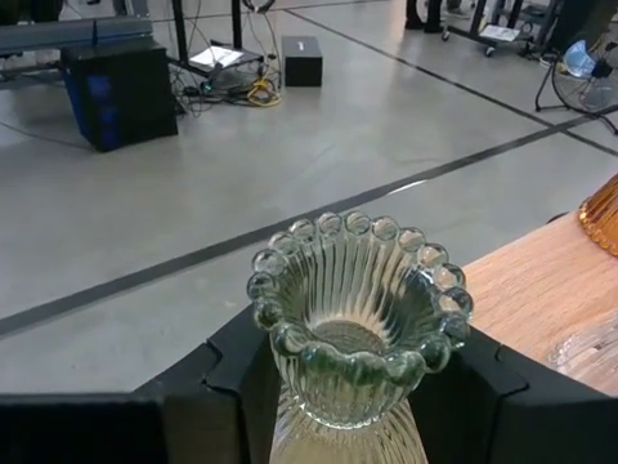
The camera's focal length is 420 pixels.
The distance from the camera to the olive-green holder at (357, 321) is 0.090 meters.
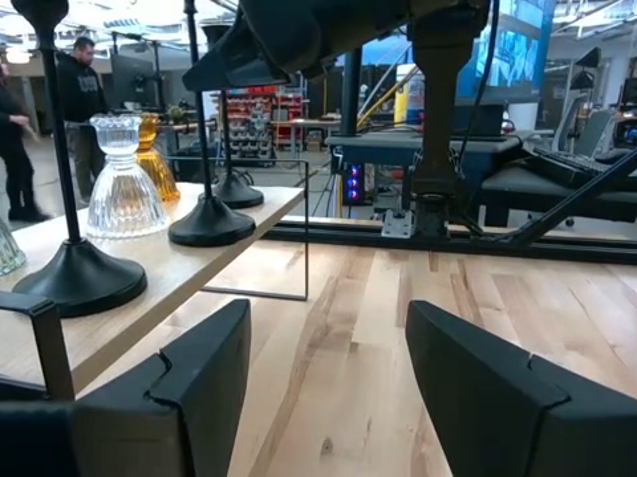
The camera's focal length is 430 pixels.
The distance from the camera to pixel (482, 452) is 0.074 meters.
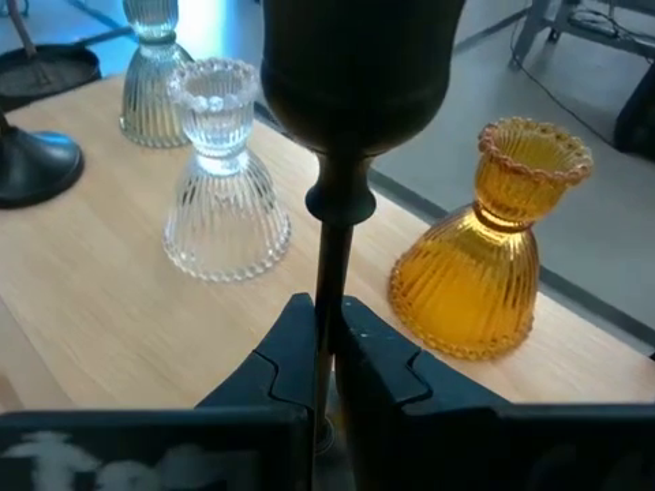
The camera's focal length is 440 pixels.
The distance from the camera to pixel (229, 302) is 0.210 meters.
